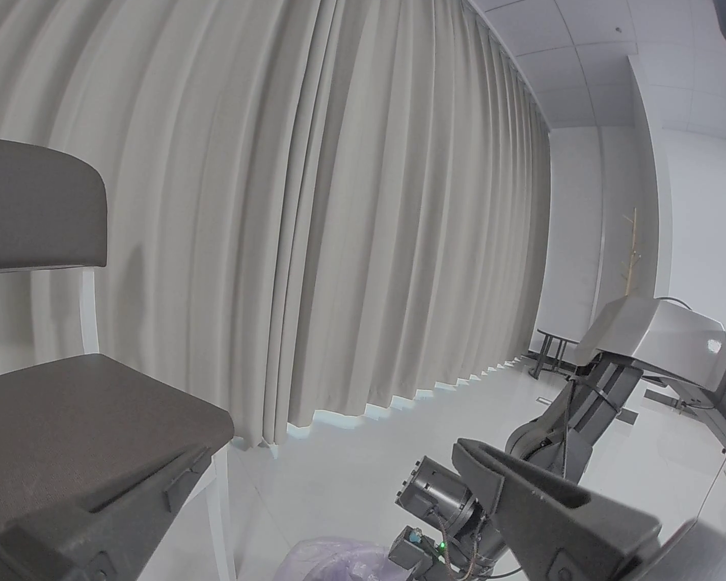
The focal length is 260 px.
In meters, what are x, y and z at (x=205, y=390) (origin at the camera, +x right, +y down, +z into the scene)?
(-0.467, 0.295, 0.660)

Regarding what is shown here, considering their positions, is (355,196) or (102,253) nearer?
(102,253)

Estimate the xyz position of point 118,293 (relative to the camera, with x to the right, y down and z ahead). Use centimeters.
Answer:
(-65.3, -0.7, 52.4)

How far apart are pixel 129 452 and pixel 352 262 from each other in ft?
2.951

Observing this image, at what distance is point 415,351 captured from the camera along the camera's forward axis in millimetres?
1306

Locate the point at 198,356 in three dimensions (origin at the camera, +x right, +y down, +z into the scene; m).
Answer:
(-0.483, 0.190, 0.663)

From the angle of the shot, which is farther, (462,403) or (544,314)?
(544,314)

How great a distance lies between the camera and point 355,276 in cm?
102.3

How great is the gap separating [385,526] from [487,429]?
2.765 feet

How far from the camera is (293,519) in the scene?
51.2cm

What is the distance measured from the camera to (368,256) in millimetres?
1029

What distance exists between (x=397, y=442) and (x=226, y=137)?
4.005 feet

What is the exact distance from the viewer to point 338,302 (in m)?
0.990

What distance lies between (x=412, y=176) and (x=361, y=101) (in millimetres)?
379

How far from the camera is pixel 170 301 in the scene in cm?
60.0

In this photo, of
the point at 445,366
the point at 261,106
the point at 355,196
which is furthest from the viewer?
the point at 445,366

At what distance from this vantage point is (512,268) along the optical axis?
2.086 meters

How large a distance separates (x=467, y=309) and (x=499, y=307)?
579 millimetres

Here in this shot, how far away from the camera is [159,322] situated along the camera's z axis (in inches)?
22.23

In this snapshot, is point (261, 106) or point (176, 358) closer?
point (176, 358)

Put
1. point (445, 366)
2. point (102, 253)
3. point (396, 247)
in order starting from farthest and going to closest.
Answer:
point (445, 366) > point (396, 247) > point (102, 253)

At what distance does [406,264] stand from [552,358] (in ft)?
8.180

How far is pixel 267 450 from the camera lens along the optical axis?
76.5 cm
